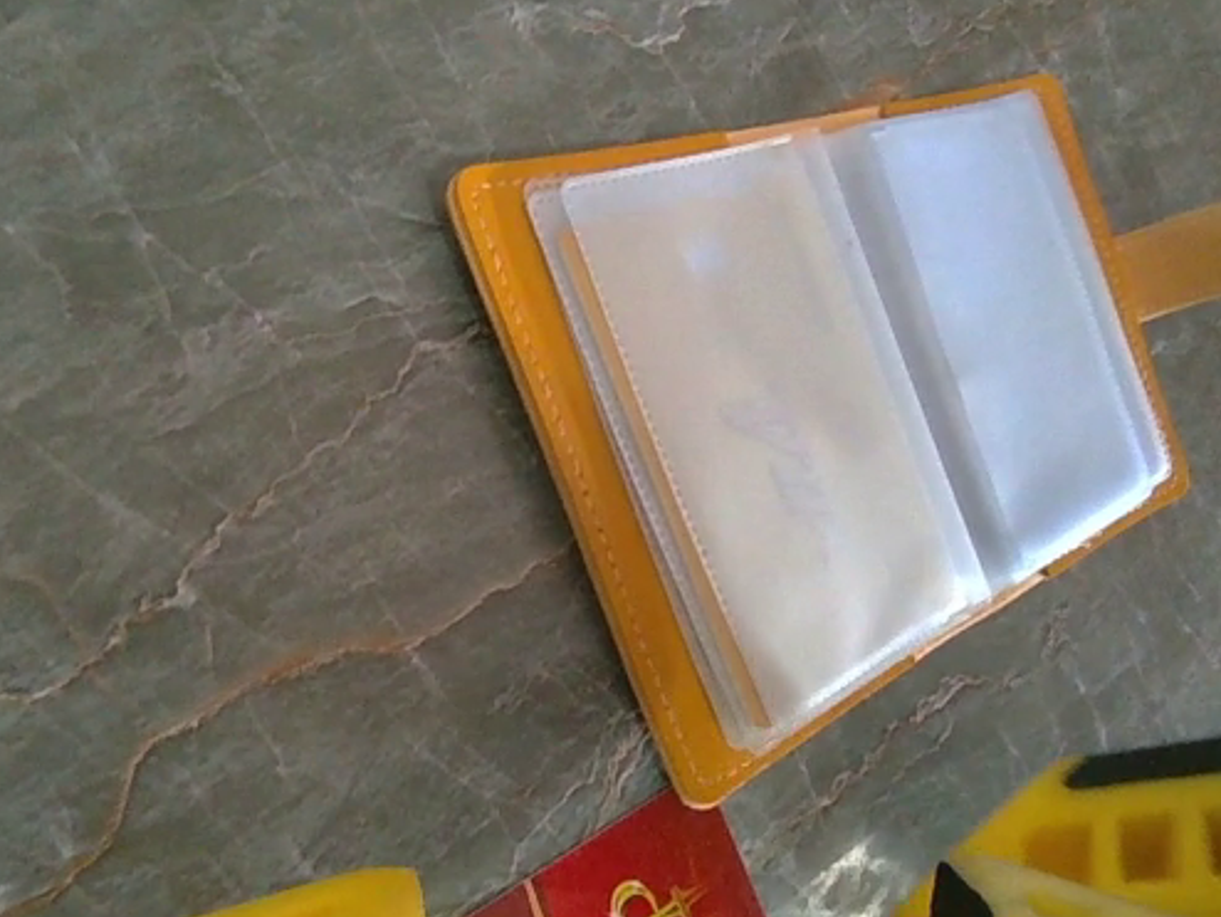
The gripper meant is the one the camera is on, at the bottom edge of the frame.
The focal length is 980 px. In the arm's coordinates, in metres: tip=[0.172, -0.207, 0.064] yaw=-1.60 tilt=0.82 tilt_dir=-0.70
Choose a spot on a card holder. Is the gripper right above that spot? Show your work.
Card holder: pixel (802, 426)
Going straight down, the gripper lands at: (465, 846)
Error right in the image ≈ 0.056 m
Error up in the image ≈ 0.068 m
Image right, in the arm's axes = (cos(yaw), sin(yaw)) = (cos(-1.60), sin(-1.60)) = (-0.029, -1.000)
Image up, in the arm's axes = (-sin(yaw), cos(yaw)) = (1.000, -0.029)
Move = error right × image right + error up × image up = 0.056 × (-0.029, -1.000) + 0.068 × (1.000, -0.029) = (0.066, -0.058) m
Target = tip + move = (0.172, -0.207) + (0.066, -0.058) = (0.238, -0.265) m
Length of the move = √(0.066² + (-0.058)²) = 0.088 m
Lined up (within 0.02 m)? 0.088 ≥ 0.02, so no
